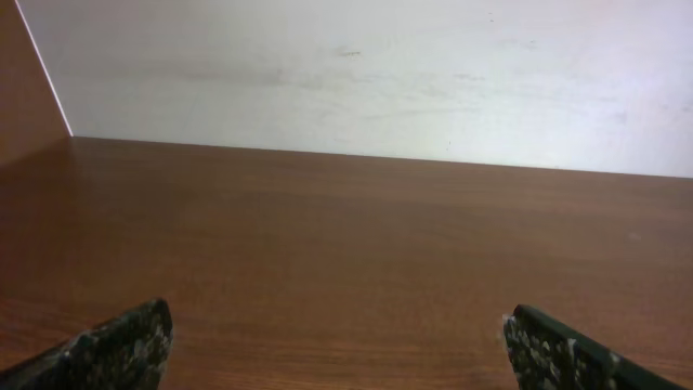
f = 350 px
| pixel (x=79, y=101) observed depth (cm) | 62.4 |
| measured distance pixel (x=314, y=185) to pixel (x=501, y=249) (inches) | 10.6 |
